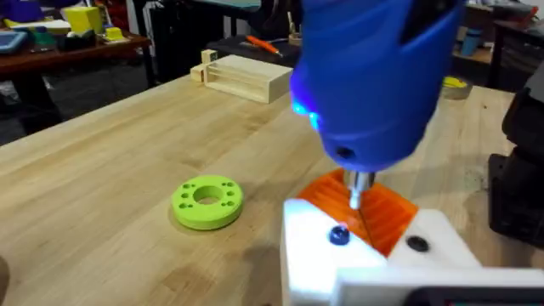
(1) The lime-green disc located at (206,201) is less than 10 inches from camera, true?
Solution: No.
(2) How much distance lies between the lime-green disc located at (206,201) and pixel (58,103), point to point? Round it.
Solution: 110 inches.
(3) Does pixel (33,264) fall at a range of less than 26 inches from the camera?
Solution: Yes.
